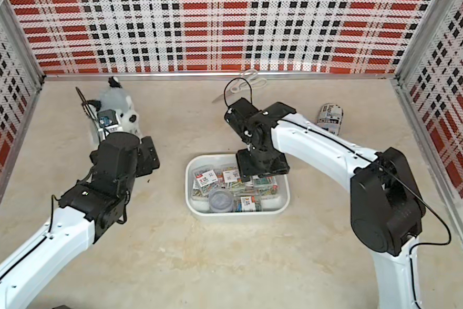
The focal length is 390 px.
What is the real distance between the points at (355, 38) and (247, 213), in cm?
65.9
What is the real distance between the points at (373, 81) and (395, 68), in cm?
8.6
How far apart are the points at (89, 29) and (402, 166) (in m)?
0.931
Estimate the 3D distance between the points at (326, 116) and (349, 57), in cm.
27.3
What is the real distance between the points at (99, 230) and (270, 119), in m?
0.340
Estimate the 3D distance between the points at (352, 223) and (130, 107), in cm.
56.6
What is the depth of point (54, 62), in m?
1.241
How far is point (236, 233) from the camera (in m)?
0.908
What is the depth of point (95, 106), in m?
0.886
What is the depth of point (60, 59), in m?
1.234
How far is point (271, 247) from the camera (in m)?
0.889
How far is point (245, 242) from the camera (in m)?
0.897
